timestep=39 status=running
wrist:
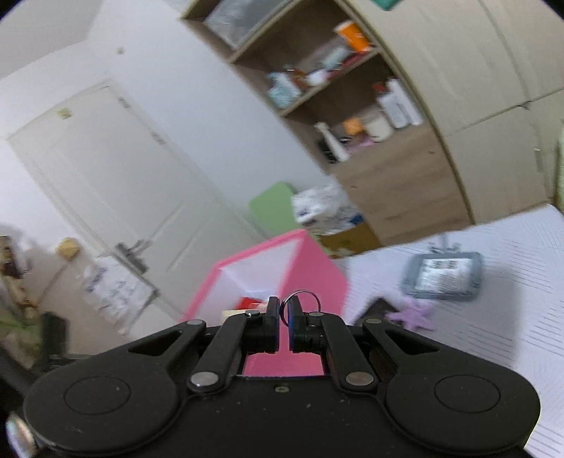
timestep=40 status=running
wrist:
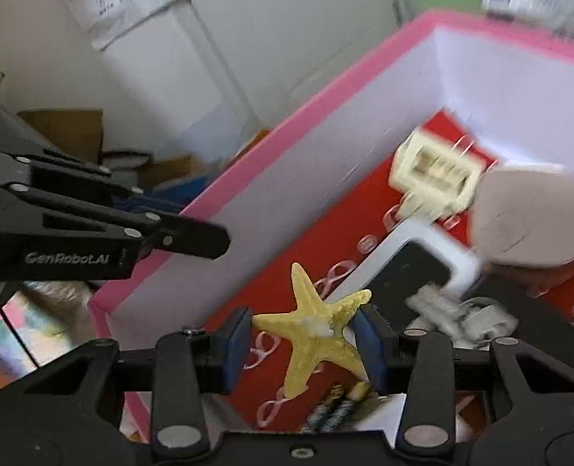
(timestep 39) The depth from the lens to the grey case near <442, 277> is 0.24 metres.
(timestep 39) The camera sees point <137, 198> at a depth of 1.27 metres.
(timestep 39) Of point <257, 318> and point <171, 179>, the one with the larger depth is point <171, 179>.
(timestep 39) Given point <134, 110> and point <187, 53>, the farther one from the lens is point <134, 110>.
